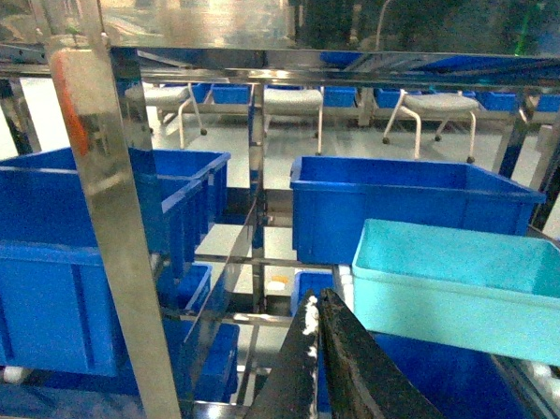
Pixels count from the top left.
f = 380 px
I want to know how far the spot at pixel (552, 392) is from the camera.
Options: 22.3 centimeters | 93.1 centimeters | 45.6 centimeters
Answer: 45.6 centimeters
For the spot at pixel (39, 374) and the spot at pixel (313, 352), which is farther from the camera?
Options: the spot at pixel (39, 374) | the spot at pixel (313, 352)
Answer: the spot at pixel (39, 374)
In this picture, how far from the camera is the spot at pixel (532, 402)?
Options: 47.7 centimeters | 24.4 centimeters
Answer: 47.7 centimeters
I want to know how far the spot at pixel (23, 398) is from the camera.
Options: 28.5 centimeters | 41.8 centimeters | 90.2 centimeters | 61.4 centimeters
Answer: 41.8 centimeters
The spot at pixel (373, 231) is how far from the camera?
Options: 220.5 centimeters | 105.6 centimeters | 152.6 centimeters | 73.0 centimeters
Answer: 73.0 centimeters
